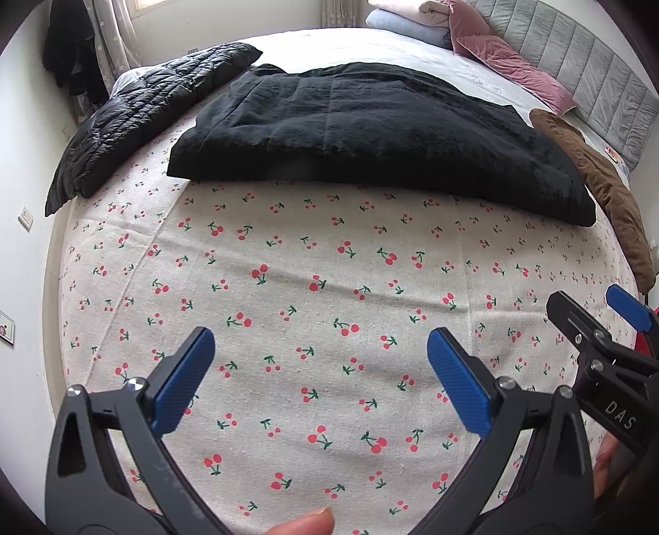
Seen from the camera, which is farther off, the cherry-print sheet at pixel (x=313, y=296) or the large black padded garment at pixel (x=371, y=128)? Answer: the large black padded garment
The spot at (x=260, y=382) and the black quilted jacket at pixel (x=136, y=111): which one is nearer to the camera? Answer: the spot at (x=260, y=382)
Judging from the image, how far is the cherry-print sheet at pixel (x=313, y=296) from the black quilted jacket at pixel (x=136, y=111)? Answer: roughly 38.5 centimetres
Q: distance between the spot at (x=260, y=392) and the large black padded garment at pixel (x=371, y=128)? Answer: roughly 24.8 centimetres
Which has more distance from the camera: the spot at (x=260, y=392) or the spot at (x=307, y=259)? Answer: the spot at (x=307, y=259)
